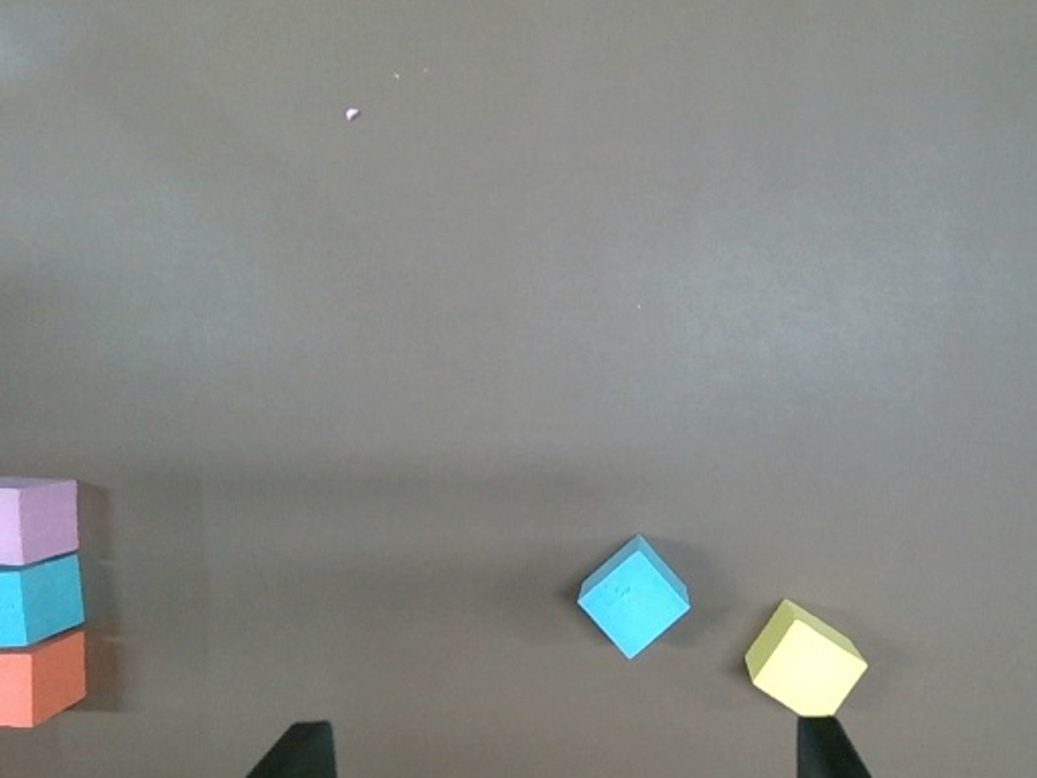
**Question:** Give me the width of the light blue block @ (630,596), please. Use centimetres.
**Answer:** approx. 6.8 cm

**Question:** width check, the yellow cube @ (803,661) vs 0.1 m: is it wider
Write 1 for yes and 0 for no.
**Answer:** 0

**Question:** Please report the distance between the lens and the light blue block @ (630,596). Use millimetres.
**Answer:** approx. 580 mm

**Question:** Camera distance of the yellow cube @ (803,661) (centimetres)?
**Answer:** approx. 57.6 cm

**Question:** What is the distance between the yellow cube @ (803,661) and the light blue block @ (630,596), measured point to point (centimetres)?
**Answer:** approx. 13.5 cm

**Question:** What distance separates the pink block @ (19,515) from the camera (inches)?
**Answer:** approx. 23.2 in

